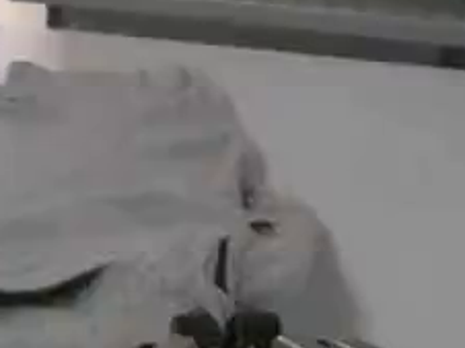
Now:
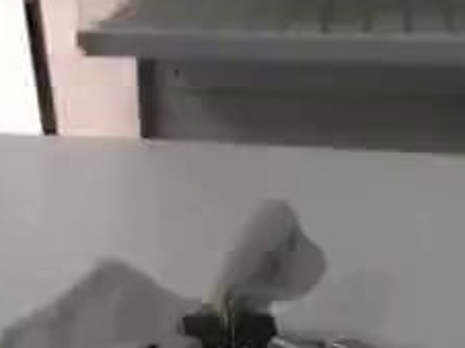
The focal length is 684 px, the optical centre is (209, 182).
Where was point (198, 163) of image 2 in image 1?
[111, 43]
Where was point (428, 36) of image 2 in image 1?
[281, 6]
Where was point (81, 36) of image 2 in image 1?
out of view
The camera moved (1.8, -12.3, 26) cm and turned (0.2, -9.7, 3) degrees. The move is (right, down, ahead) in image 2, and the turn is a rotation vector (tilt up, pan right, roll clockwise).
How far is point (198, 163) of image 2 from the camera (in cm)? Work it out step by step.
Same point in image 1: (111, 43)
Lens distortion: small
Without the rotation = (111, 43) rotated by (-0.2, 9.7, -3) degrees = (220, 49)
Disparity in y = 49 - 163 = -114 px
Pixels from centre = 49 - 182 = -133 px
Depth = (focal length × move down - pixels from centre × move ahead) / disparity = (684 × (-12.3) - (-133) × 26) / (-114) = (-8413.2 - (-3458)) / (-114) = -4955.2 / (-114) = 43.5 cm
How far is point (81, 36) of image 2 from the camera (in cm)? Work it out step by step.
Same point in image 1: out of view, so can't triangulate
Depth ≈ 102.5 cm
